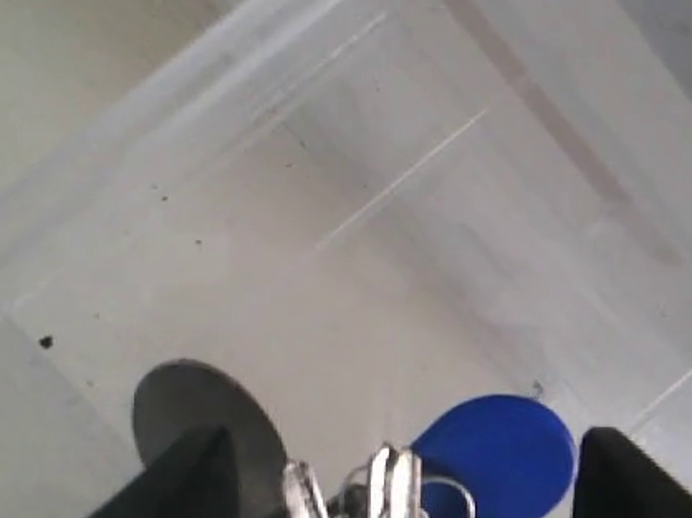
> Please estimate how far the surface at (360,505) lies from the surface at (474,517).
2.1 centimetres.
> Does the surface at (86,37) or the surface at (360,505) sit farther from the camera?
The surface at (86,37).
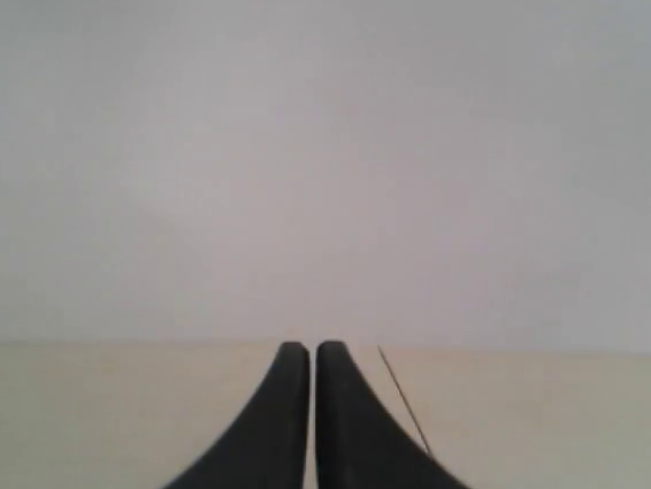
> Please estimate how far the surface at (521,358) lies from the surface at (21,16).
67.8 centimetres.
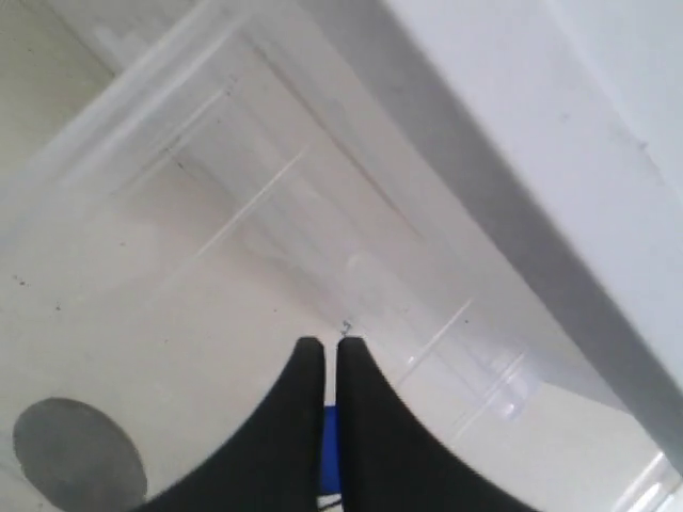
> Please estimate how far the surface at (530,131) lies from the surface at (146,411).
25.7 centimetres.
